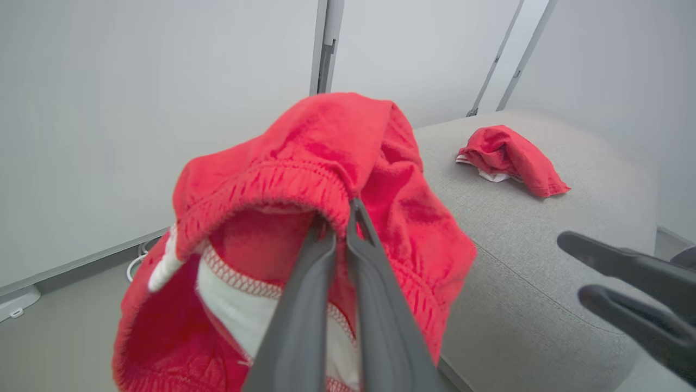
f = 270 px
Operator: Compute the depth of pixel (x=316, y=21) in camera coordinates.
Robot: ~606 mm
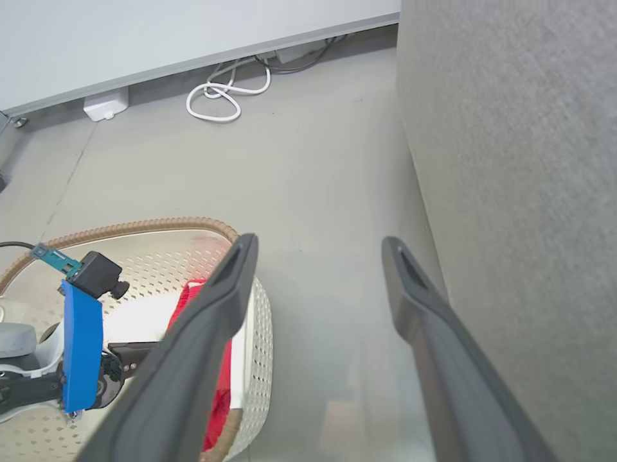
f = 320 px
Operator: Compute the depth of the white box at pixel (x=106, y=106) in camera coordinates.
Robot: ~702 mm
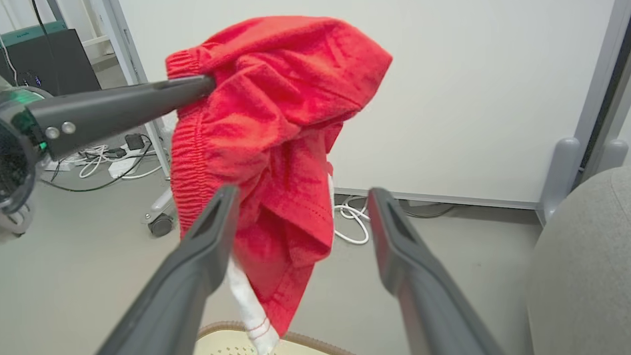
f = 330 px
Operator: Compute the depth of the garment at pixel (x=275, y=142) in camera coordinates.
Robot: ~136 mm
